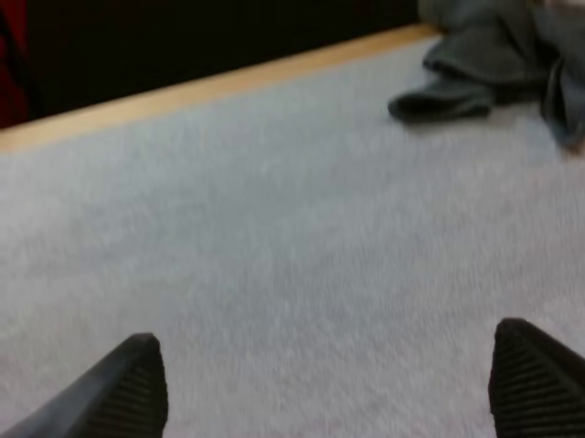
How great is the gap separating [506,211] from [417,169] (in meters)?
0.10

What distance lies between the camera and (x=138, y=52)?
1143 millimetres

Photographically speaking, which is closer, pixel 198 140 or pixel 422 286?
pixel 422 286

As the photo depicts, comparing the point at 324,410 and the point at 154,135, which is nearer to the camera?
the point at 324,410

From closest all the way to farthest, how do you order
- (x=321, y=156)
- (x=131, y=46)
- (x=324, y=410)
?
(x=324, y=410), (x=321, y=156), (x=131, y=46)

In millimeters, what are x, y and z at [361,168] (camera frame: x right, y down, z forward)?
(57, -61, 563)

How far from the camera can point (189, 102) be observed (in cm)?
70.0

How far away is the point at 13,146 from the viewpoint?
2.187ft

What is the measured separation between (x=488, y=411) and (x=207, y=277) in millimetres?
243

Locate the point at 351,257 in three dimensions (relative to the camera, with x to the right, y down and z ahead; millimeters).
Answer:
(40, 25, 474)

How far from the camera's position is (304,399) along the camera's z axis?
381mm

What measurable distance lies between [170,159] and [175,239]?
0.430 feet

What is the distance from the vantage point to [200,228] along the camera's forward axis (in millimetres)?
521

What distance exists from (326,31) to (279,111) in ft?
1.74

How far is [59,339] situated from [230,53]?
83.6 cm

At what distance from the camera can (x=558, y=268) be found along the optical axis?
1.452 feet

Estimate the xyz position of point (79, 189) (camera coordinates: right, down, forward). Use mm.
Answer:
(-236, -41, 585)

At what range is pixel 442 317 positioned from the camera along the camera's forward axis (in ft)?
1.38

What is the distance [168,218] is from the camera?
536 millimetres

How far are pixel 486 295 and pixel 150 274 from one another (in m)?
0.28

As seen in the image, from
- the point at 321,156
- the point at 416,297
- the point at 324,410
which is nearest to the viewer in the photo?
the point at 324,410

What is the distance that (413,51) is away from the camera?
73.1 centimetres

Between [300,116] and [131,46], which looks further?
[131,46]
